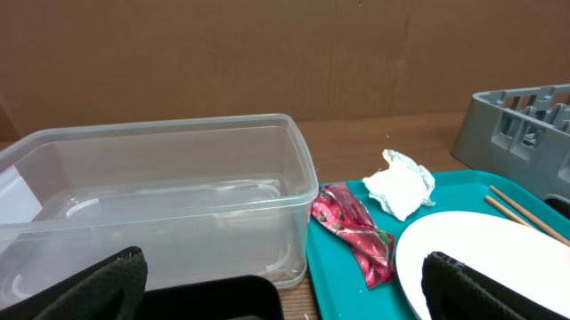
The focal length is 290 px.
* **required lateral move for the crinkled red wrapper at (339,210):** right
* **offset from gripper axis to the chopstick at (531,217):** right by 0.29 metres, then down by 0.14 metres
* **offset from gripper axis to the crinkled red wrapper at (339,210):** right by 0.06 metres, then down by 0.13 metres
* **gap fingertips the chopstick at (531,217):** 0.38 metres
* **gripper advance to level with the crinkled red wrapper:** 0.21 metres
